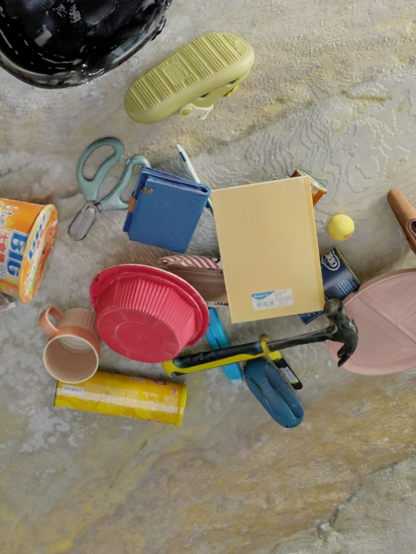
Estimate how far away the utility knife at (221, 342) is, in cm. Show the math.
Edges: (208, 307), (241, 383)
Real size across the view ≈ 13.7 cm
Size in pixels = √((241 − 208)² + (383 − 307)²) = 83 px
Focal length ≈ 710 px
Distance = focal length × real size ÷ size in pixels = 710 × 13.7 ÷ 83 = 117.2 cm
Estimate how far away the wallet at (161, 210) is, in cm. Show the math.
Edges: (176, 175), (155, 246)
Real size across the view ≈ 10.9 cm
Size in pixels = √((176 − 155)² + (246 − 175)²) = 74 px
Distance = focal length × real size ÷ size in pixels = 710 × 10.9 ÷ 74 = 104.6 cm
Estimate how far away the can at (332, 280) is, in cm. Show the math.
Edges: (298, 316), (357, 276)
Real size across the view ≈ 11.0 cm
Size in pixels = √((357 − 298)² + (316 − 276)²) = 71 px
Distance = focal length × real size ÷ size in pixels = 710 × 11.0 ÷ 71 = 110.0 cm
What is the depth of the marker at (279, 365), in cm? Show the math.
Edges: (260, 337), (300, 389)
Real size across the view ≈ 11.0 cm
Size in pixels = √((300 − 260)² + (389 − 337)²) = 66 px
Distance = focal length × real size ÷ size in pixels = 710 × 11.0 ÷ 66 = 118.3 cm
